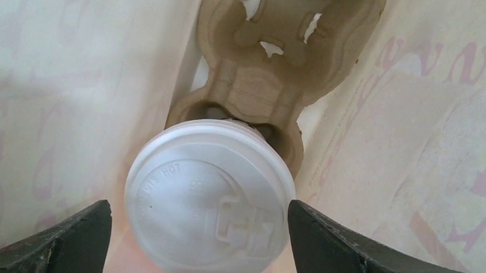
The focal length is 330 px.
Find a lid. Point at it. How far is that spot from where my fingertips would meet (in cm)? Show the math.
Where the fingertips would meet: pixel (199, 208), depth ≈ 14.9 cm
Lid: pixel (209, 195), depth ≈ 14.5 cm
Forward = object depth − fingertip depth = 14.5 − 14.9 = -0.4 cm
Right of the fingertips ≈ 0.4 cm
Down from the fingertips ≈ -0.6 cm
Distance = √(forward² + right² + down²) = √((-0.4)² + 0.4² + (-0.6)²) = 0.8 cm
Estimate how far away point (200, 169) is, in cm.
14.1
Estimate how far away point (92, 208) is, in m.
0.128
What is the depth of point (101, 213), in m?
0.132
